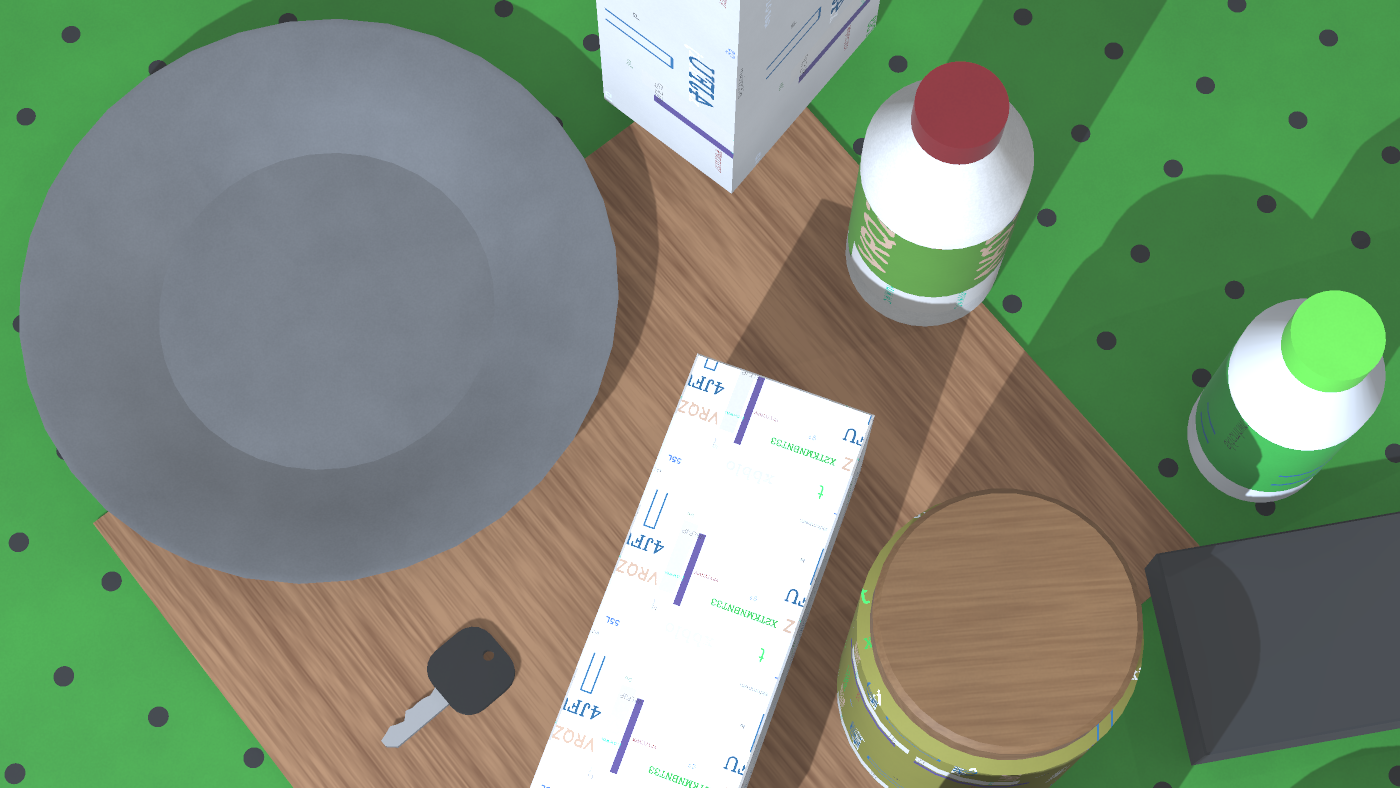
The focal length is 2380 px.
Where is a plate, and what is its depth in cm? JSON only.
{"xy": [318, 301], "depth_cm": 86.8}
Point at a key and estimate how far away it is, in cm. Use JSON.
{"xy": [458, 681], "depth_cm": 82.8}
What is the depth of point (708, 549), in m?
0.773
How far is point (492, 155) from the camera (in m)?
0.876
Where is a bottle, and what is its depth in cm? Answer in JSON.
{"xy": [938, 195], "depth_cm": 77.2}
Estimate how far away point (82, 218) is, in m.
0.863
